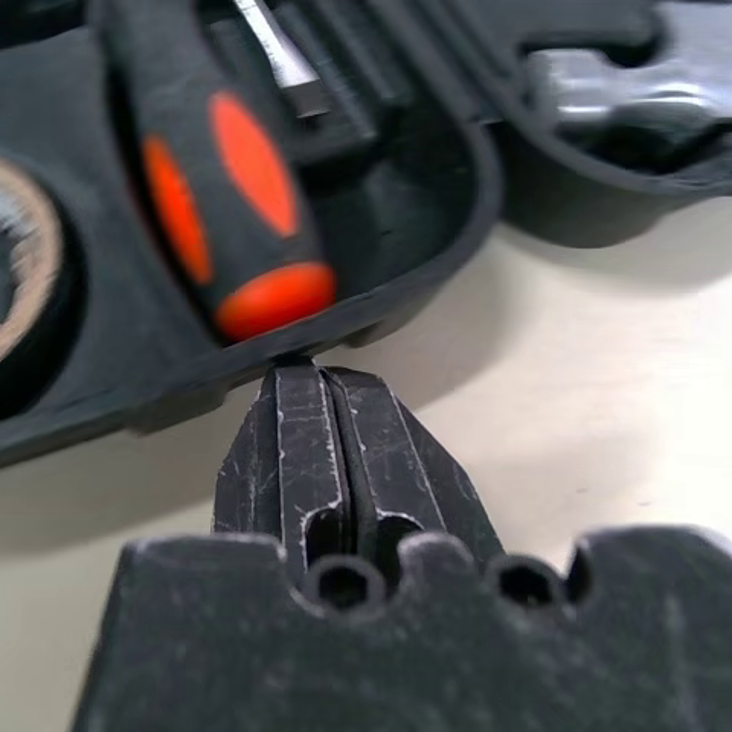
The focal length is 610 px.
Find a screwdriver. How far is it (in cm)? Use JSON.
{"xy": [234, 214], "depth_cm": 11.0}
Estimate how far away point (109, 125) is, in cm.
11.9
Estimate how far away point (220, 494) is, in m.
0.070
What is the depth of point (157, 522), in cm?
10.7
